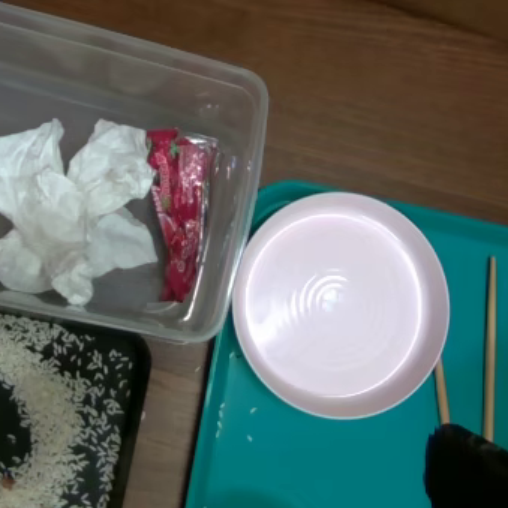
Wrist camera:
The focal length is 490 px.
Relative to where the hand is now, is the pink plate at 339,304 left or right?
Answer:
Right for the pink plate at 339,304.
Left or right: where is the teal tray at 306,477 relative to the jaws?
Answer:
Right, I think.
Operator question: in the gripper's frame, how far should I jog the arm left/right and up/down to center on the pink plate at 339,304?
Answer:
Shift 12.3 centimetres right and 13.7 centimetres down.
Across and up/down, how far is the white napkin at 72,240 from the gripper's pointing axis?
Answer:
Move 9.1 centimetres left and 6.5 centimetres down.
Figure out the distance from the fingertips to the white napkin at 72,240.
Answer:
28.3 centimetres from the fingertips.
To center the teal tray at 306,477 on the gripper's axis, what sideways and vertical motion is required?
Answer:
Move the gripper 9.2 centimetres right and 25.9 centimetres down.
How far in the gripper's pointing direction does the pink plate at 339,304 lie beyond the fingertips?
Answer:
29.2 centimetres forward.
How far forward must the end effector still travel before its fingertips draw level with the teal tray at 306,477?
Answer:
The teal tray at 306,477: 21.7 centimetres.
